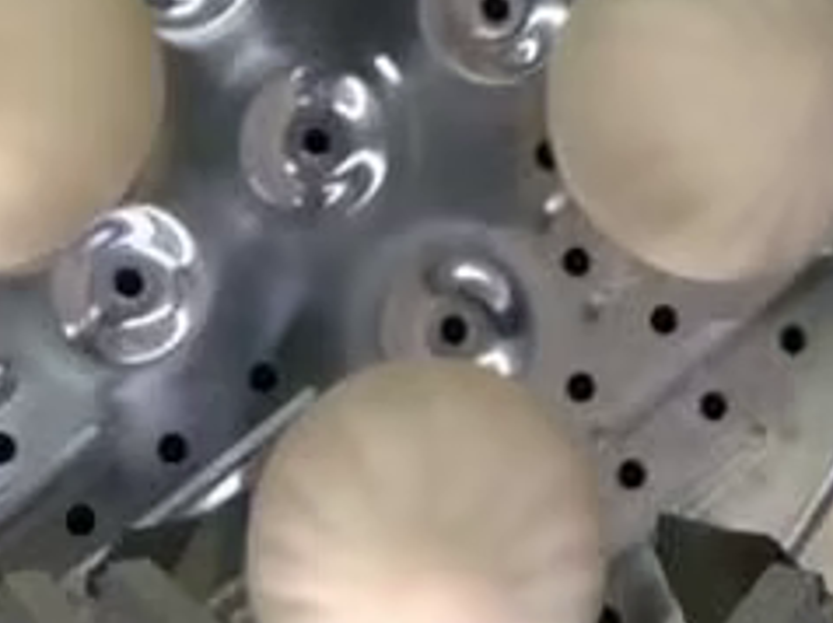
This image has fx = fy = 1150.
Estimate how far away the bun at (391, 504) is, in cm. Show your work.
Actual size ≈ 6.7 cm
Endpoints: (253, 504), (596, 504)
Apparent size = 596 - 253 = 343 px
Depth = focal length × actual size / apparent size = 1150 × 6.7 / 343 = 22.5 cm
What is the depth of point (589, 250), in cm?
25.8
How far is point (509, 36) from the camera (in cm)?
25.8
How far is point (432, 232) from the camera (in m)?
0.25
